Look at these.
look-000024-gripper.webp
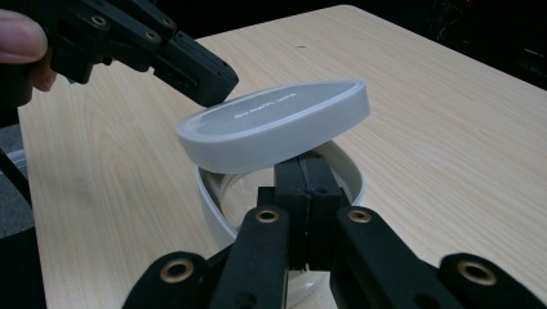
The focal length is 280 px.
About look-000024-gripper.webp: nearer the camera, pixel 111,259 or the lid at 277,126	The lid at 277,126
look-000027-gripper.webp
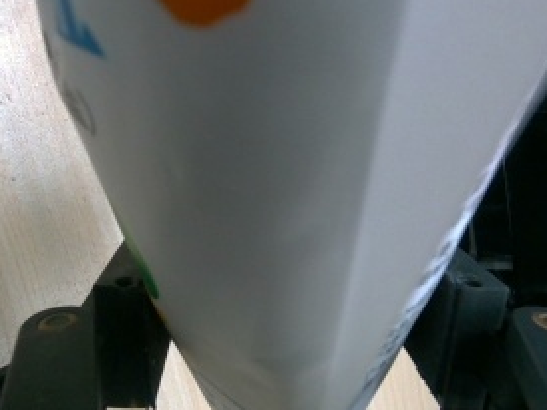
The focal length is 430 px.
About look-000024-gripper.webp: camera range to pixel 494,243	22.7 cm
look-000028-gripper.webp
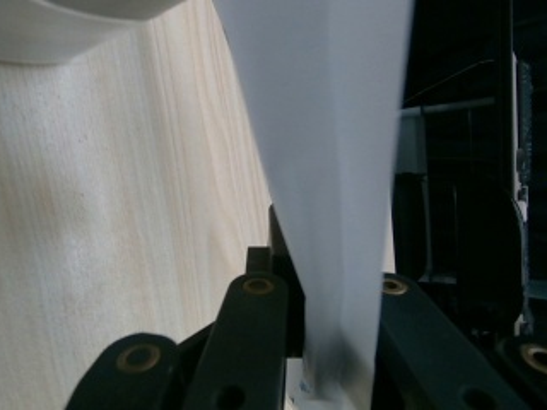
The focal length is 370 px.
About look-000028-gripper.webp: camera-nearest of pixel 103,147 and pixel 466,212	Pixel 103,147
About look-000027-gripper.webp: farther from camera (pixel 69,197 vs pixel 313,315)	Pixel 69,197
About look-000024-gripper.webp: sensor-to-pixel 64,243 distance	21.2 cm
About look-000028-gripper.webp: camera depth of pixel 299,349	8.0 cm
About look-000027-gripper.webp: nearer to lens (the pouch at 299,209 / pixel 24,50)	The pouch at 299,209
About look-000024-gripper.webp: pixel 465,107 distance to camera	35.5 cm
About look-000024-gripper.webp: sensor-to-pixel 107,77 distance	36.8 cm
